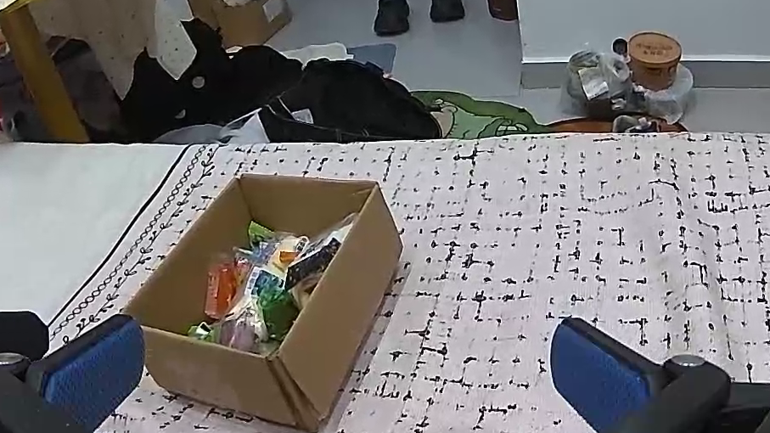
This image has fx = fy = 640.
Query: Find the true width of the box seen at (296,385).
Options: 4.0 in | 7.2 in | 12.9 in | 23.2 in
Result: 7.2 in
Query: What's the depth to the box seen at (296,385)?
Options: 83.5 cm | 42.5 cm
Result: 42.5 cm
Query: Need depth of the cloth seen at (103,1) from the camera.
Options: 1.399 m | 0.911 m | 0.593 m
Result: 1.399 m
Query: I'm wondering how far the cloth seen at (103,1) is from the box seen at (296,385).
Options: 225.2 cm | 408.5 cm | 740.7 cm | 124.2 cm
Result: 124.2 cm
